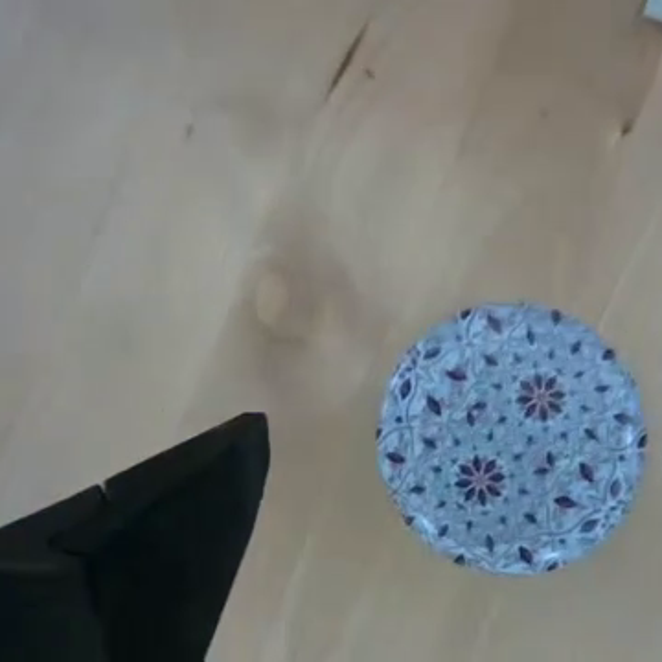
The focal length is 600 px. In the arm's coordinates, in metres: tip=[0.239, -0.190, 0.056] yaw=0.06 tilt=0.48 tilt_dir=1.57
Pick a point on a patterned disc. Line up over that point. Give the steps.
Patterned disc: at (512, 438)
Where the gripper would land: (451, 435)
Offset right in the picture ≈ 0.014 m
Offset up in the picture ≈ -0.001 m
Picture right, in the arm's axes = (cos(yaw), sin(yaw)) = (cos(0.06), sin(0.06)) = (0.998, 0.060)
Picture up, in the arm's axes = (-sin(yaw), cos(yaw)) = (-0.060, 0.998)
Move = offset right × picture right + offset up × picture up = 0.014 × (0.998, 0.060) + (-0.001) × (-0.060, 0.998) = (0.014, 0.000) m
Goal = tip + move = (0.239, -0.190) + (0.014, 0.000) = (0.253, -0.190) m
Length of the move = √(0.014² + 0.000²) = 0.014 m
Lined up before moving (within 0.02 m)? 0.014 < 0.02, so yes
